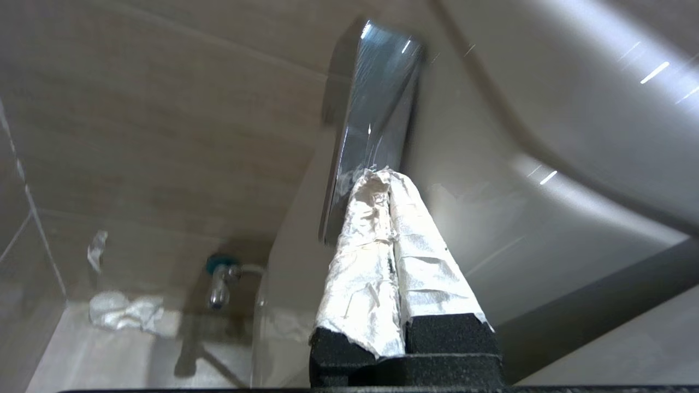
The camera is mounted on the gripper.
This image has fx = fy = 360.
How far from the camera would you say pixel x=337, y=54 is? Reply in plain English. Along the camera's viewing axis, pixel x=337, y=54 is 0.418 metres out.
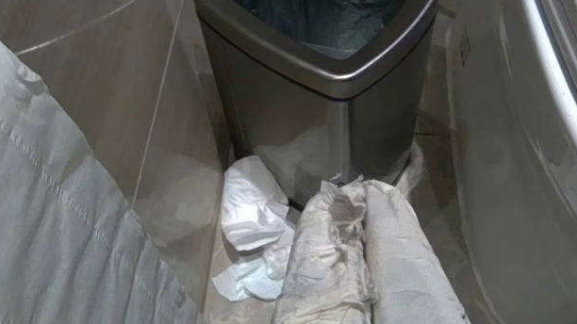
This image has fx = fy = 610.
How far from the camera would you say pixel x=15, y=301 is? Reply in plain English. Along the camera's viewing axis, pixel x=15, y=301 is 0.194 metres out.
